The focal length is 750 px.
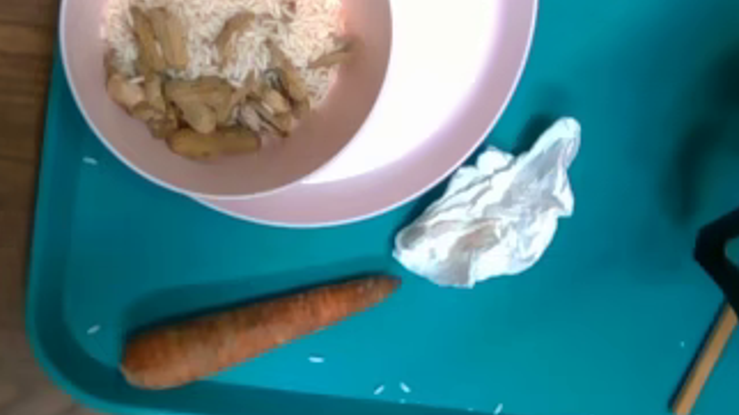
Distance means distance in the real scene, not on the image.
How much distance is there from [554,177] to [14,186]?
9.12 inches

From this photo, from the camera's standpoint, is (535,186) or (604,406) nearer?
(535,186)

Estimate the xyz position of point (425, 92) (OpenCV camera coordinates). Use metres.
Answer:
(0.023, -0.050, 0.327)

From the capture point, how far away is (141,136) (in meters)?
0.282

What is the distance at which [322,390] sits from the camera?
0.354 meters

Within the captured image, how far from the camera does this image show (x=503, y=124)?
34.6 centimetres

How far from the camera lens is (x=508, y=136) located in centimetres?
34.7

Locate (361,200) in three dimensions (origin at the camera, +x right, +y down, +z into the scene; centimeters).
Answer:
(-0.5, -0.3, 32.2)

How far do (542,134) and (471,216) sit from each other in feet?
0.173

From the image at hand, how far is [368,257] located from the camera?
0.344m

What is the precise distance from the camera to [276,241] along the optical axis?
0.333 metres

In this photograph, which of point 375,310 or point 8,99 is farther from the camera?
point 375,310

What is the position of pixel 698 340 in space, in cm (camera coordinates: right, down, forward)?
(15.9, 6.5, 39.5)

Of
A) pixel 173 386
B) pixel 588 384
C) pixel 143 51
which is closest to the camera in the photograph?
pixel 143 51

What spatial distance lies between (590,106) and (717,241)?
0.255ft

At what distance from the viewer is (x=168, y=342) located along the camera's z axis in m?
0.313

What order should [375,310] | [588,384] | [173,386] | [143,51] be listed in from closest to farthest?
[143,51]
[173,386]
[375,310]
[588,384]

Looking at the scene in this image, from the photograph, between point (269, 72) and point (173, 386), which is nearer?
point (269, 72)

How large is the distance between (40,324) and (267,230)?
0.107 meters

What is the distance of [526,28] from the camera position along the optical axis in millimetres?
316

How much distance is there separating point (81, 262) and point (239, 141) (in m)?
0.093

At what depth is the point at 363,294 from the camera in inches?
13.21

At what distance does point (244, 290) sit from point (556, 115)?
0.161 metres
